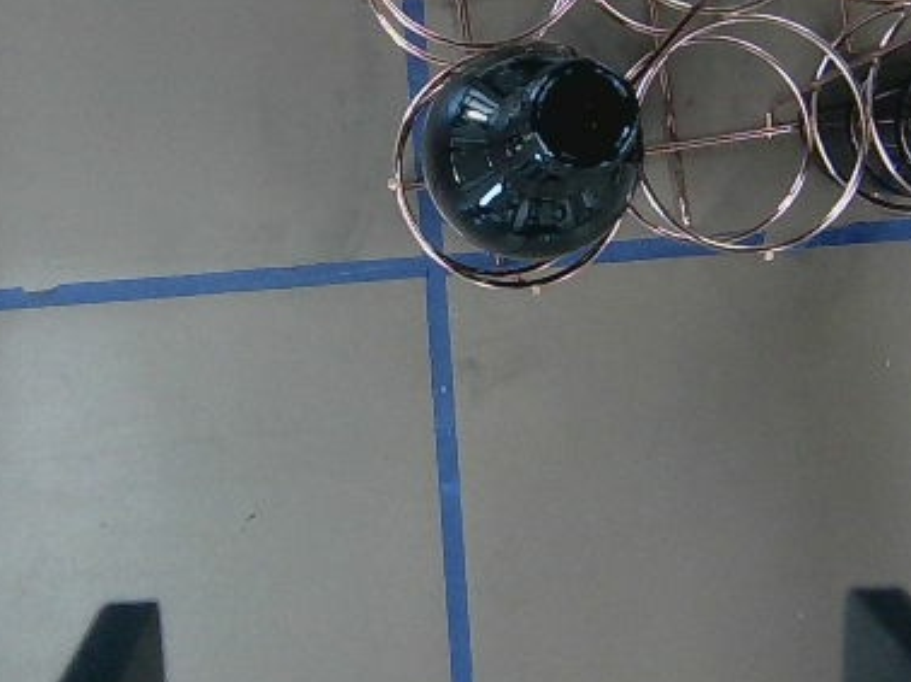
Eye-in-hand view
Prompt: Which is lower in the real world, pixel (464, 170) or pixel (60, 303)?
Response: pixel (60, 303)

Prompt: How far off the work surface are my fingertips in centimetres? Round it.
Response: 36 cm

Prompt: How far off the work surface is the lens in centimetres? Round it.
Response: 52 cm

